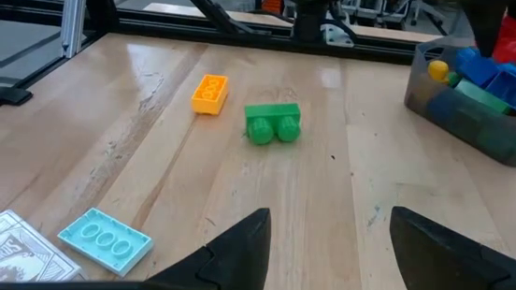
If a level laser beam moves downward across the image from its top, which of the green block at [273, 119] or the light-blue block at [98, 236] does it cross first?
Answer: The green block.
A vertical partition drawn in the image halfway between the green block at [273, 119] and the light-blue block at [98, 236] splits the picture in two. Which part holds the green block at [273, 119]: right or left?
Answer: Right.
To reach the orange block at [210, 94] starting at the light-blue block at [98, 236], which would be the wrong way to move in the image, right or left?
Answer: Left.
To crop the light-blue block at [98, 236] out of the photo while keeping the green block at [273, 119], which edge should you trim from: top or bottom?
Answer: Bottom.
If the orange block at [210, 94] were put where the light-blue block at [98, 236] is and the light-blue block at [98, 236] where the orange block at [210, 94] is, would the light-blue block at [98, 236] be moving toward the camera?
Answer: No.
